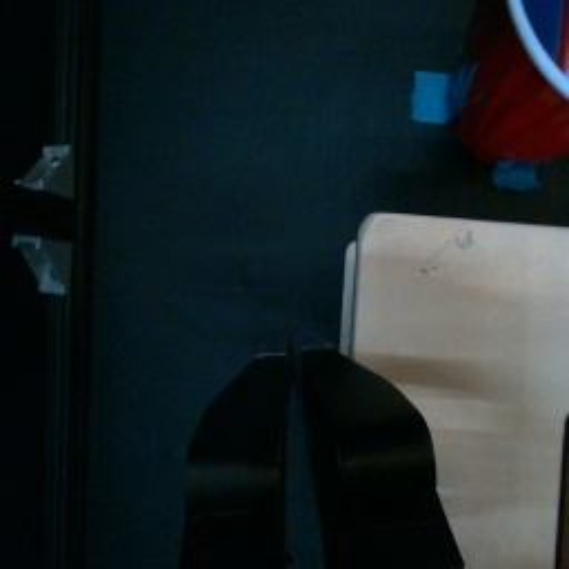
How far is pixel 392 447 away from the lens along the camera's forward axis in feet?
0.234

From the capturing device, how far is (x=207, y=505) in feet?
0.227

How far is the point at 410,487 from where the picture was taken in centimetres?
7.1

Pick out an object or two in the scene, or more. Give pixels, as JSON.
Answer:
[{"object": "wooden box", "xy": [456, 378]}]

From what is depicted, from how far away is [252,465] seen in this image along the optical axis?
0.070m

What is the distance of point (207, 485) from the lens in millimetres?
69

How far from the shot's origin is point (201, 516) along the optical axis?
0.069 metres

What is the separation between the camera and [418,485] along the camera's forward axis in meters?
0.071
